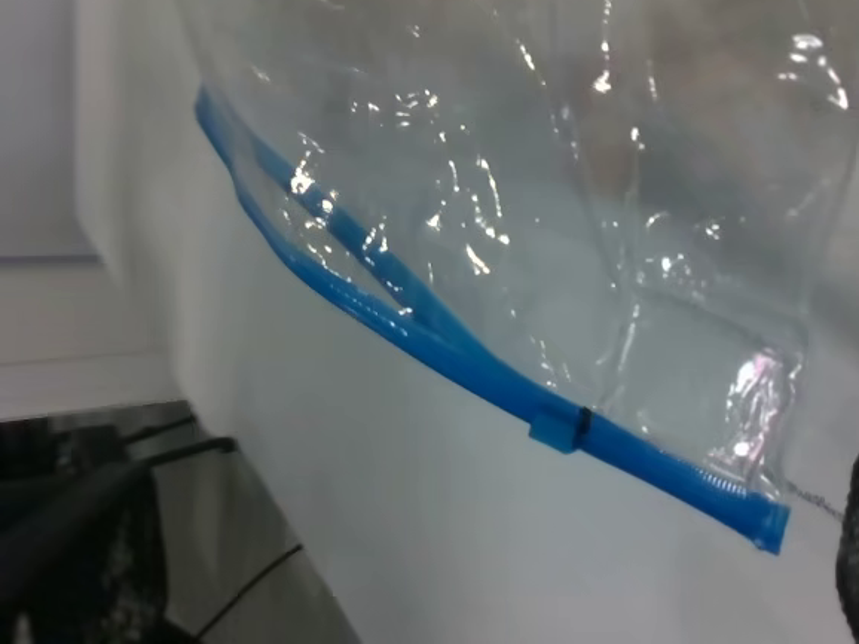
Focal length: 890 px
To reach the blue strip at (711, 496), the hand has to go right.
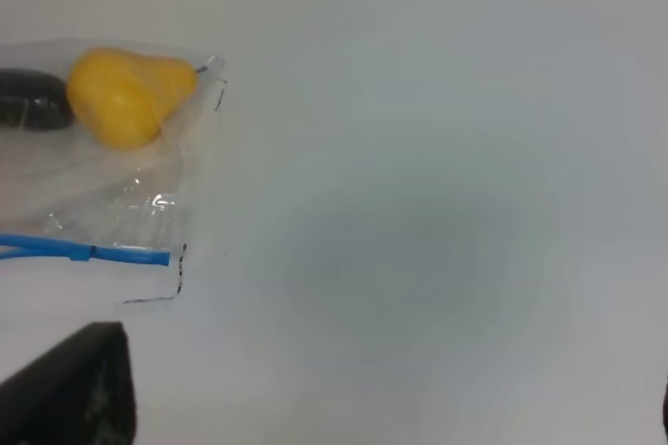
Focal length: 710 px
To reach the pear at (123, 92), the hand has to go left.
